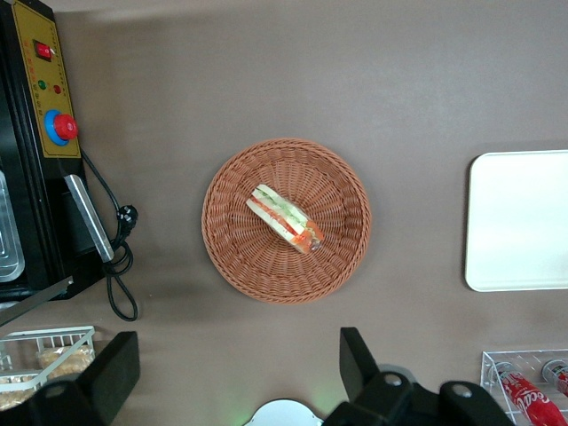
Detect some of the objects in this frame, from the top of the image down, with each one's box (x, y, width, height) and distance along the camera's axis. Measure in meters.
1. black machine: [0, 0, 113, 302]; 0.537 m
2. brown wicker basket: [201, 138, 170, 166]; 0.651 m
3. white tray: [465, 150, 103, 141]; 0.648 m
4. wrapped sandwich: [247, 184, 77, 70]; 0.547 m
5. packaged bread: [38, 344, 57, 35]; 0.668 m
6. red Coca-Cola bottle: [495, 362, 73, 64]; 0.588 m

